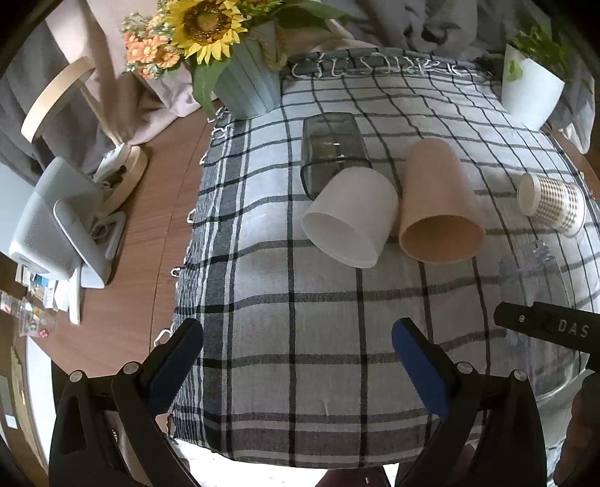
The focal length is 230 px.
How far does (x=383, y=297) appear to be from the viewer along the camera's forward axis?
0.181 m

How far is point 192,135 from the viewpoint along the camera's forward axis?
0.371 meters

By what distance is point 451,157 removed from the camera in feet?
0.517

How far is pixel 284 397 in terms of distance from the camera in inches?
6.44

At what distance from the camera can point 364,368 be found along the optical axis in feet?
0.528

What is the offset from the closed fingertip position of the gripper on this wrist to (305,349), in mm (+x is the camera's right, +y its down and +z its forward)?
(7, 43, 47)

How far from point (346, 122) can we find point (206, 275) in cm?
21.4

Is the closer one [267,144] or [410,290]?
[410,290]

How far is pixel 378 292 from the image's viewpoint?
0.183 meters

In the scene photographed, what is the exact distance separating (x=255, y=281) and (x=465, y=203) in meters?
0.188

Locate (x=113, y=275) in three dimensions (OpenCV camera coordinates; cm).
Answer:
(-28.4, 3.3, 27.2)

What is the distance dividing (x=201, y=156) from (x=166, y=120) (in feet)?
0.828

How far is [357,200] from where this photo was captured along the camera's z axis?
6.04 inches

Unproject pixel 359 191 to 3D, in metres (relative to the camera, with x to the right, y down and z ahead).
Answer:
(0.044, -0.045, 0.156)

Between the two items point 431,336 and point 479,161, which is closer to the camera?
point 431,336

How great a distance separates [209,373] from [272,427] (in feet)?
0.250

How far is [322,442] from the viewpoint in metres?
0.140

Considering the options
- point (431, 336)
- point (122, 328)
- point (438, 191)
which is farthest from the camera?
point (122, 328)

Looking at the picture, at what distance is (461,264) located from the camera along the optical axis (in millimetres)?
173

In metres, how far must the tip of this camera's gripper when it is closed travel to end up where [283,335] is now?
0.066

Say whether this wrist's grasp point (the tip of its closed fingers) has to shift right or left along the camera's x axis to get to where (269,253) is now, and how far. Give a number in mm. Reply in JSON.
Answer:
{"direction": "left", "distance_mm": 27}

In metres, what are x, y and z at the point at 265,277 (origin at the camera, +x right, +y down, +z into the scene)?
(-0.029, 0.021, 0.211)

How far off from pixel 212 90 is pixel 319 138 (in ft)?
0.465

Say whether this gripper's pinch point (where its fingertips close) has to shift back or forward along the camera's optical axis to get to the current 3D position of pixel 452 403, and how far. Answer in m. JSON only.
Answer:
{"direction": "back", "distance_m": 0.082}

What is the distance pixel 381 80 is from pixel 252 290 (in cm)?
42.3

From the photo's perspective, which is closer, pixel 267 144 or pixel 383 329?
pixel 383 329

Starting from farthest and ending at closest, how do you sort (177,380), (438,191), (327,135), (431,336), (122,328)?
(122,328) → (327,135) → (431,336) → (438,191) → (177,380)
